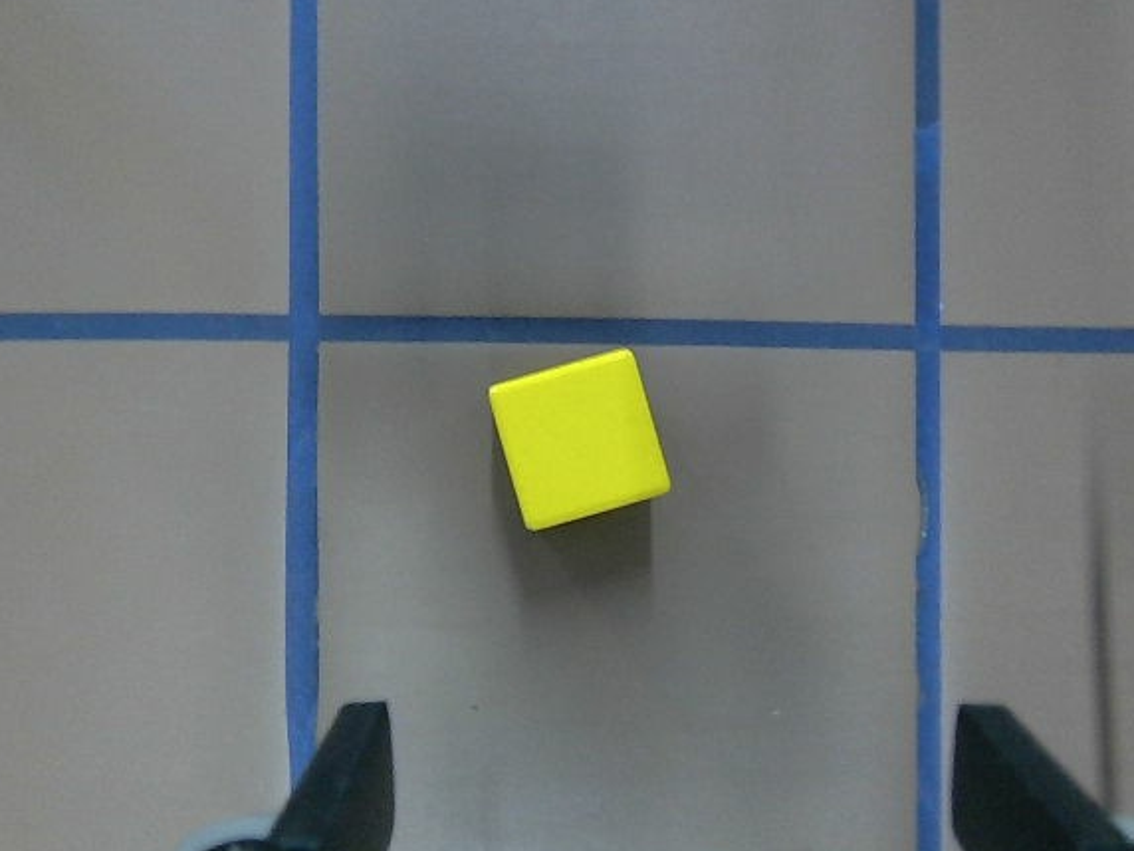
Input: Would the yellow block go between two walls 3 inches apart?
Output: Yes.
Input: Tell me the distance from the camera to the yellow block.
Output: 11.6 inches.
